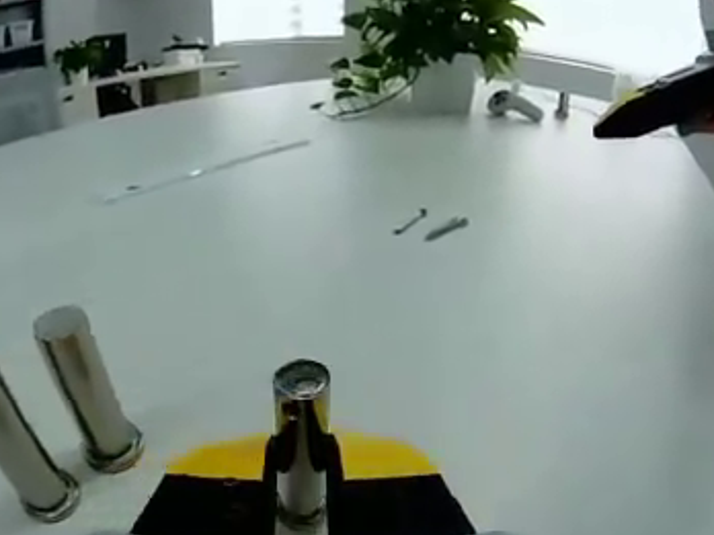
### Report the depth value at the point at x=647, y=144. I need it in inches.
30.9 in

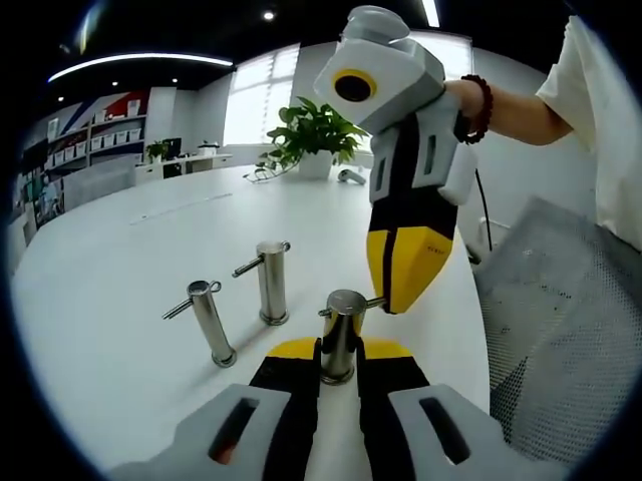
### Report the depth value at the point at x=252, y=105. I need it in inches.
113.1 in

